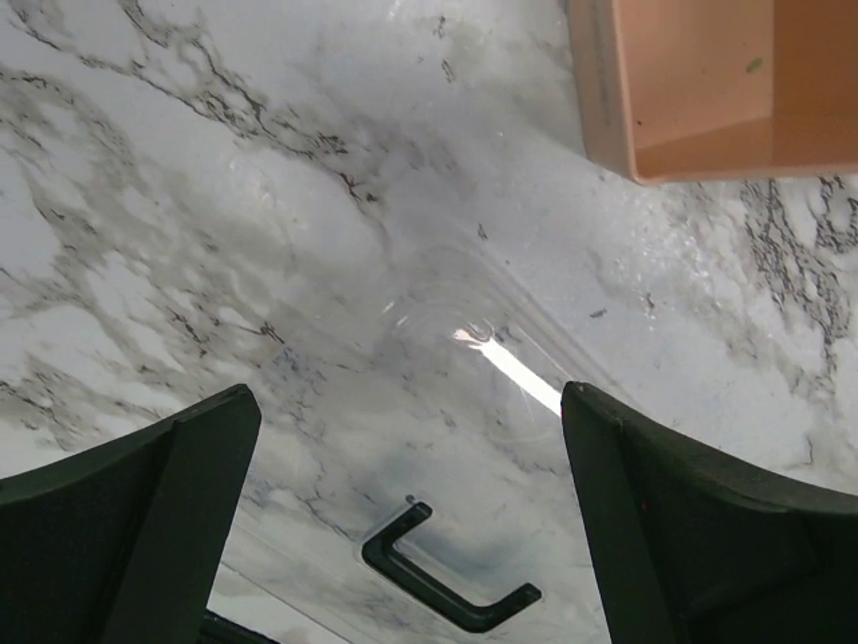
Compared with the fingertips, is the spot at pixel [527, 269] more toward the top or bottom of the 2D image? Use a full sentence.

The spot at pixel [527, 269] is closer to the top edge than the fingertips.

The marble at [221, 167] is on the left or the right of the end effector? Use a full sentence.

Relative to the gripper, the marble at [221, 167] is on the left.

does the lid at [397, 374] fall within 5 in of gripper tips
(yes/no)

yes

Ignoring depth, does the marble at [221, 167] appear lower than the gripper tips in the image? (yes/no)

No.

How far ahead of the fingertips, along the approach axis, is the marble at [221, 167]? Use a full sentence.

Looking down the gripper's axis, the fingertips are behind the marble at [221, 167] by 75 mm.

